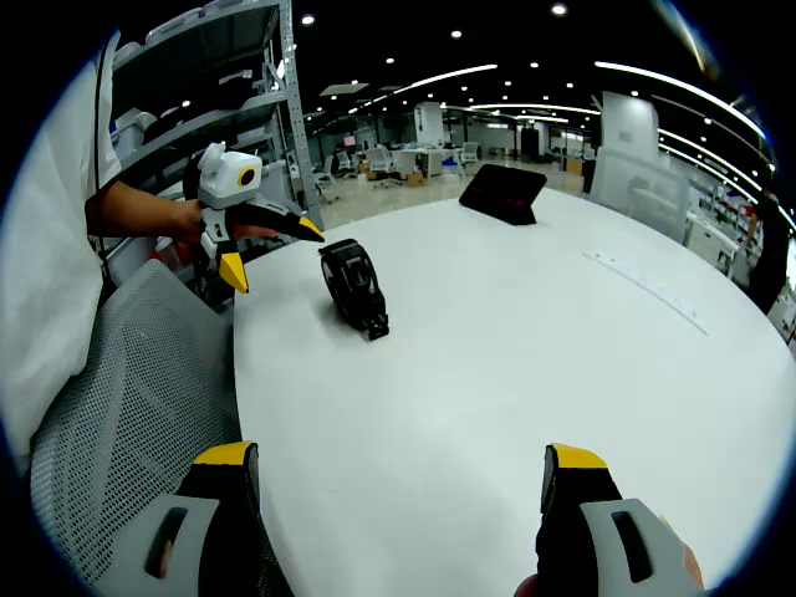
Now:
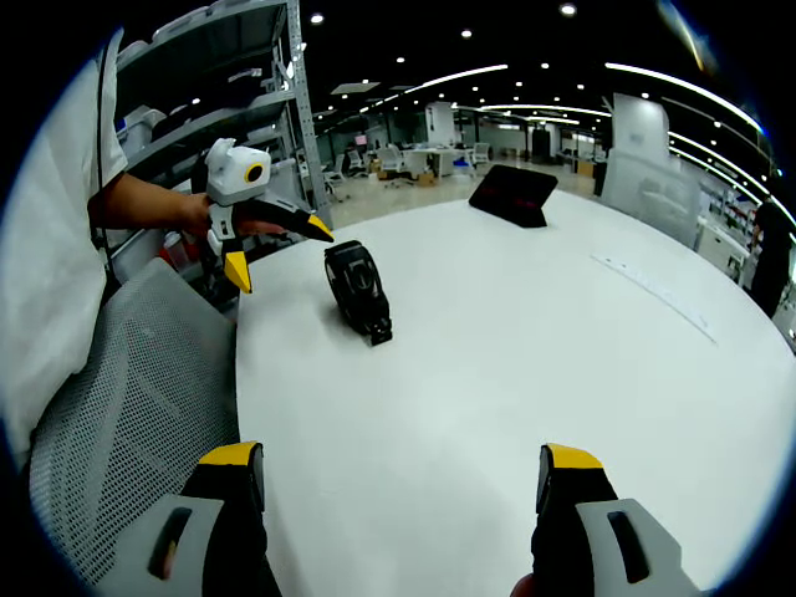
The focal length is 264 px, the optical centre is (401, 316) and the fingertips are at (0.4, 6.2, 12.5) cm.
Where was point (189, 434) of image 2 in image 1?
[186, 436]
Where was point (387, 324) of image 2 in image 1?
[384, 320]
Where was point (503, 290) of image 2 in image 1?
[496, 286]
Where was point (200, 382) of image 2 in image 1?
[198, 382]
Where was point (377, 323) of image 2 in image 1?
[374, 319]
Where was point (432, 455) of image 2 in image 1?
[430, 455]
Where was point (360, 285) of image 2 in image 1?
[357, 282]
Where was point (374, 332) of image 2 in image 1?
[372, 328]
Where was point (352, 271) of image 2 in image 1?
[349, 268]
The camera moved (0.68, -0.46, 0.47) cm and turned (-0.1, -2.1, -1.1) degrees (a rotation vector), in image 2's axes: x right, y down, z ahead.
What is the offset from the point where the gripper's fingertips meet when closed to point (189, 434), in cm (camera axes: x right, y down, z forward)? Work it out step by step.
In image 1: (186, 436)
Lens distortion: too large to triangulate
Depth by eye ≈ 16.5 cm
Right of the camera ≈ -19.4 cm
Down from the camera ≈ 10.9 cm
From the fingertips = (right, down, depth) - fingertips = (-19.4, 10.9, 16.5) - (0.4, 6.2, 12.5) = (-19.8, 4.7, 4.0) cm
Between the fingers? no
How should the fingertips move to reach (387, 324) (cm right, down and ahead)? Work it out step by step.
In image 1: (384, 320)
Lens distortion: small
With the camera's turn undone = (384, 320) rotated by (0.1, 2.1, 1.1) degrees = (394, 319)
Parallax in x = 394 - 387 = 7 px, too small to triangulate
Depth by eye ≈ 27.1 cm
Right of the camera = (x - centre x) × depth / focal length = (387 - 401) × 27.1 / 264 = -1.4 cm
Down from the camera = (y - centre y) × depth / focal length = (324 - 316) × 27.1 / 264 = 0.8 cm
From the fingertips = (right, down, depth) - fingertips = (-1.4, 0.8, 27.1) - (0.4, 6.2, 12.5) = (-1.8, -5.4, 14.6) cm
Between the fingers? no
